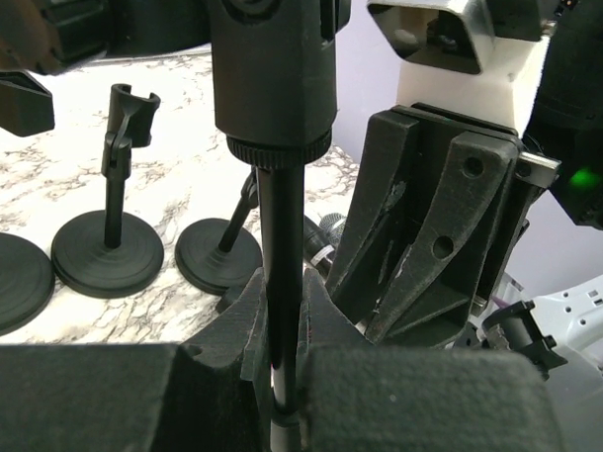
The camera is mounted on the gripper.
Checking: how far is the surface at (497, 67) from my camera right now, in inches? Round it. 6 inches
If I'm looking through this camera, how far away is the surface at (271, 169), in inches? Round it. 3 inches
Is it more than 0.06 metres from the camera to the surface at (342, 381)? no
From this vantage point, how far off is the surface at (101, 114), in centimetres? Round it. 57 centimetres
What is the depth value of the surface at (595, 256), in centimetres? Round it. 67 centimetres
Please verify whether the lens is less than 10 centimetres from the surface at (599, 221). no
